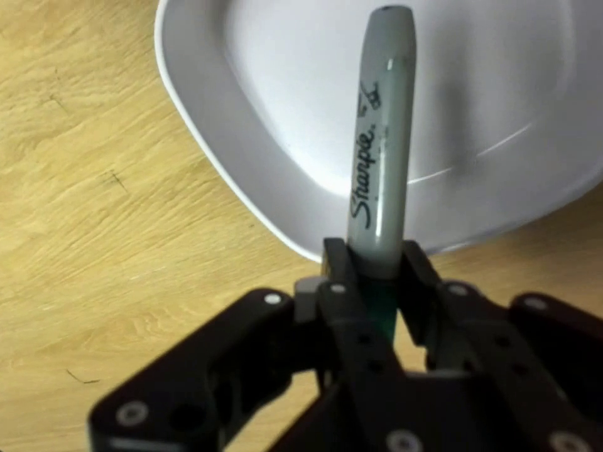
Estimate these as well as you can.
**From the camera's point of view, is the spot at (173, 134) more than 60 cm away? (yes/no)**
no

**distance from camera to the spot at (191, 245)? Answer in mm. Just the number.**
351

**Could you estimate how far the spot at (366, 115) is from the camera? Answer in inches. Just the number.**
6.0

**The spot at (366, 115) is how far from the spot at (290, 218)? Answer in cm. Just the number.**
10.9

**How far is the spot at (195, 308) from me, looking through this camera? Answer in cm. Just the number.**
39.5

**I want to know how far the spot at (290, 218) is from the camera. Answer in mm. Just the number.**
253

